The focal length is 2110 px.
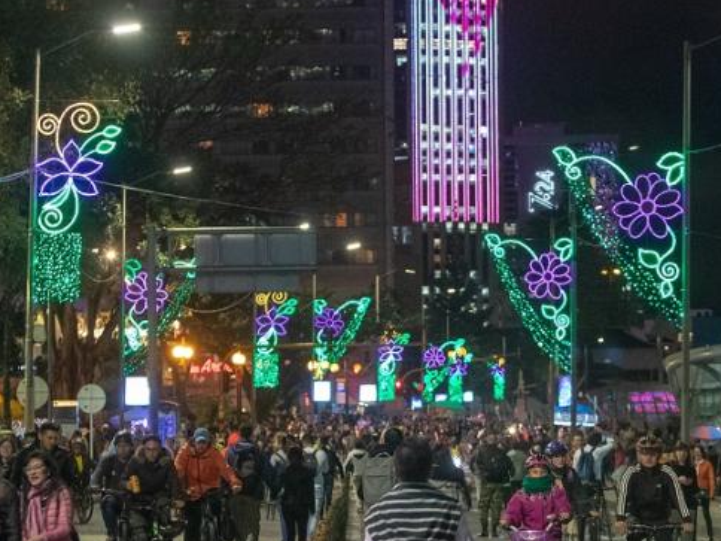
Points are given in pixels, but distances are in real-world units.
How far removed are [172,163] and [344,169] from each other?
8574mm

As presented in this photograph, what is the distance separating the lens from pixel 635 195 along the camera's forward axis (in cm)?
4276

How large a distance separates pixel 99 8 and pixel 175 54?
1020 cm

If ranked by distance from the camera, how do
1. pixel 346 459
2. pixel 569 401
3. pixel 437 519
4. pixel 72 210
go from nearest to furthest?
pixel 437 519 < pixel 72 210 < pixel 346 459 < pixel 569 401

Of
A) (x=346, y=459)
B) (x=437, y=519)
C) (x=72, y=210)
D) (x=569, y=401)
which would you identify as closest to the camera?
(x=437, y=519)

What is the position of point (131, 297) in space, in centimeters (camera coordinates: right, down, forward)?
(-619, 73, 5756)

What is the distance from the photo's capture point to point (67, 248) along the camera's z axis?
49.6 meters

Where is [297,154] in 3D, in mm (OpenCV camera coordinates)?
(-1737, -3194, 58385)

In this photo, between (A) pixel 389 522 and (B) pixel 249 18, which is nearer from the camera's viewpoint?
(A) pixel 389 522

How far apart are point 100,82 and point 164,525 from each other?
1030 inches

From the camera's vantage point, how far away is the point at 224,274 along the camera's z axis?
4518cm

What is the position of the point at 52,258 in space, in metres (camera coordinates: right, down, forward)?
(-6.94, -0.26, 48.05)

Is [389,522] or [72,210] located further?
[72,210]

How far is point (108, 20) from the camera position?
153 feet

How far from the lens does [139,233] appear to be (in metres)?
59.6

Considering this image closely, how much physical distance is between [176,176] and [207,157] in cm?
257

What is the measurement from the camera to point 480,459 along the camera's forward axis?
39.6 m

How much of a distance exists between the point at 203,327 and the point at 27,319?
25757mm

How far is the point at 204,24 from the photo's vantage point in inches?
2274

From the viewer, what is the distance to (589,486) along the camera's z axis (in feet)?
104

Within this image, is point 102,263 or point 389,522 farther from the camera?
point 102,263

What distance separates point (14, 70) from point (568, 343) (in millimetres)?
23823

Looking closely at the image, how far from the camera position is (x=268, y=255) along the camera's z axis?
146 feet
